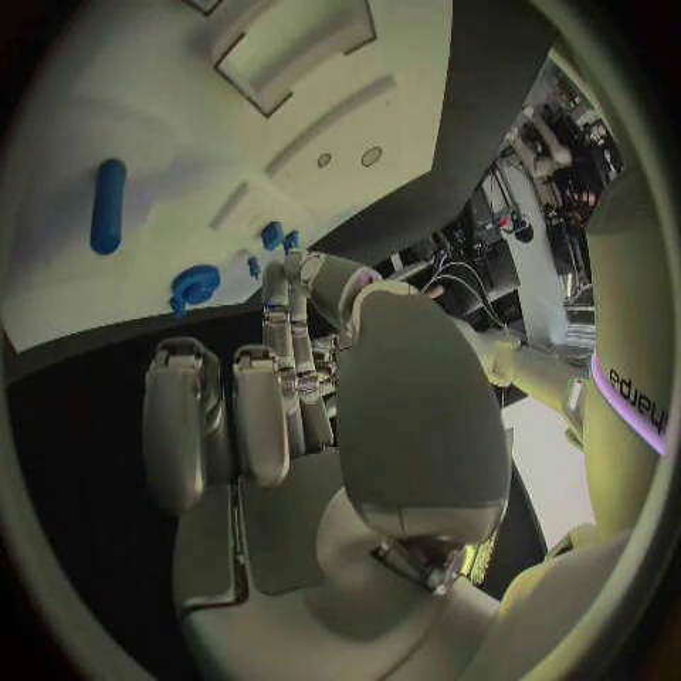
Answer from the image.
the spot at pixel (329, 227) distance to camera (cm) = 26.9
the spot at pixel (239, 268) z-depth (cm) = 24.4
range to the spot at pixel (498, 275) (cm) = 107.9
viewer distance to the spot at pixel (207, 173) (cm) = 9.6
